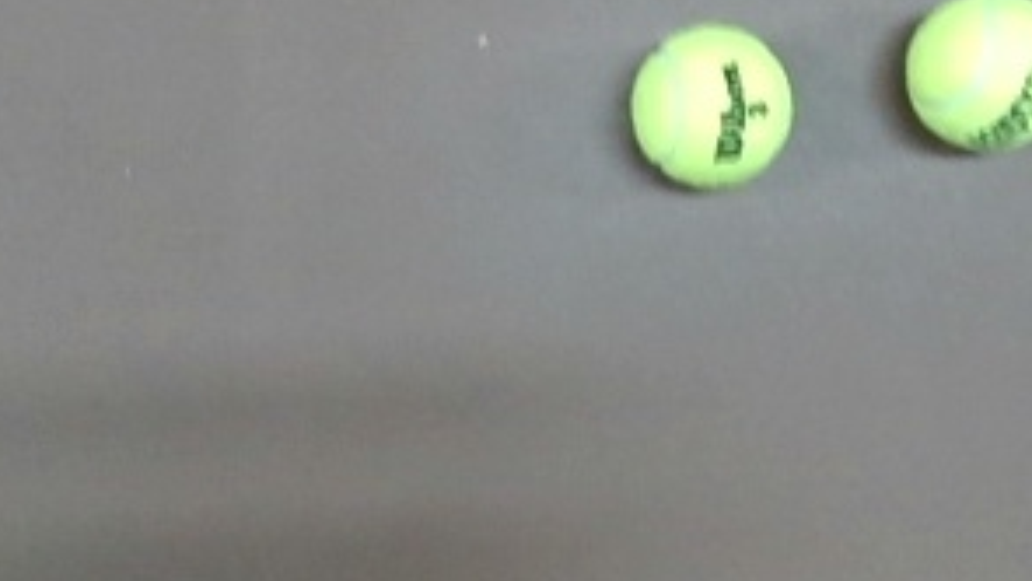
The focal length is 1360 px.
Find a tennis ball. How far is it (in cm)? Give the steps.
Location: (711, 103)
Edges: (631, 106), (792, 106)
Apparent span = 792 − 631 = 161 px
Physical span ≈ 6.7 cm
Depth = focal length × physical span ÷ apparent span = 1360 × 6.7 ÷ 161 = 56.6 cm
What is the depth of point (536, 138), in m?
0.617
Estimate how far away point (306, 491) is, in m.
0.622
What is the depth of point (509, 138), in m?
0.617
